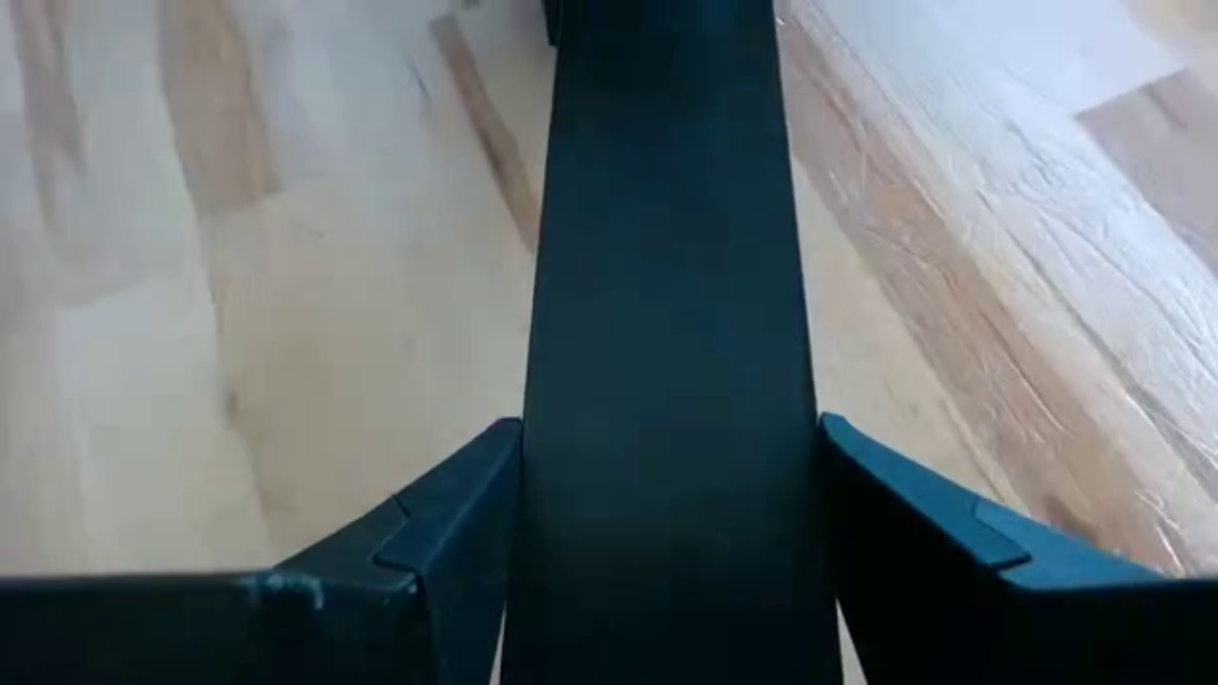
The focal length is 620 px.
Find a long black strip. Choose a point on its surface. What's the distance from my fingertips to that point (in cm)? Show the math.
Where the fingertips would meet: at (667, 449), depth ≈ 10.9 cm
Long black strip: at (674, 592), depth ≈ 8.6 cm
Forward = object depth - fingertip depth = 8.6 - 10.9 = -2.3 cm
Right of the fingertips ≈ -0.1 cm
Down from the fingertips ≈ 1.6 cm
Total distance = √(forward² + right² + down²) = √((-2.3)² + (-0.1)² + 1.6²) = 2.8 cm
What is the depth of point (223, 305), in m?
0.179
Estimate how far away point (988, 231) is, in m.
0.181
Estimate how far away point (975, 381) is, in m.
0.166
